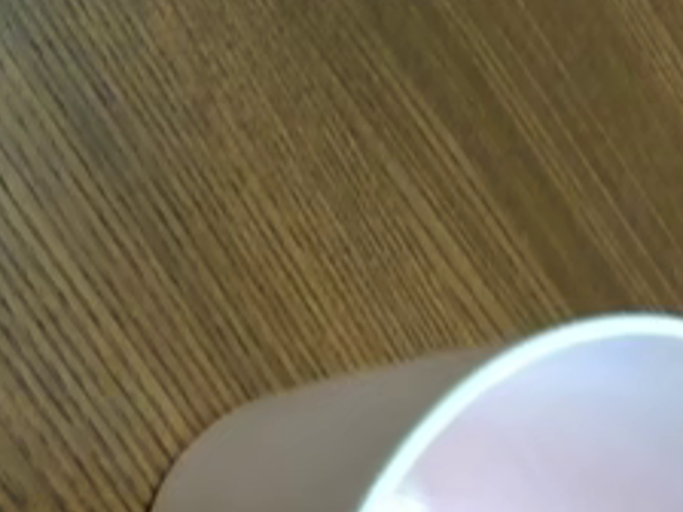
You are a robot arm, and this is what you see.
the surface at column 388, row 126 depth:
8.0 in
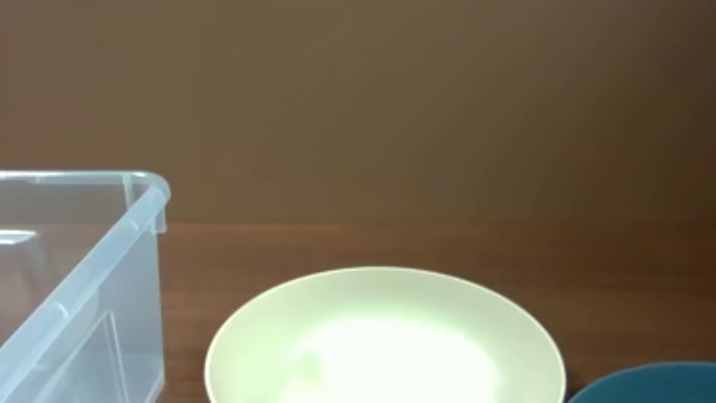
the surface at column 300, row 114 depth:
23.3 in
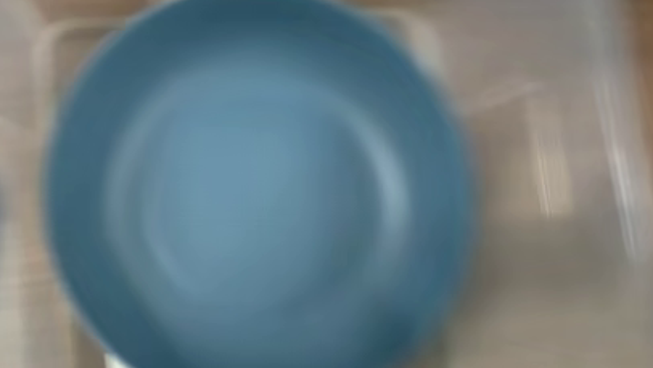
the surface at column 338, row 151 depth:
11.8 in
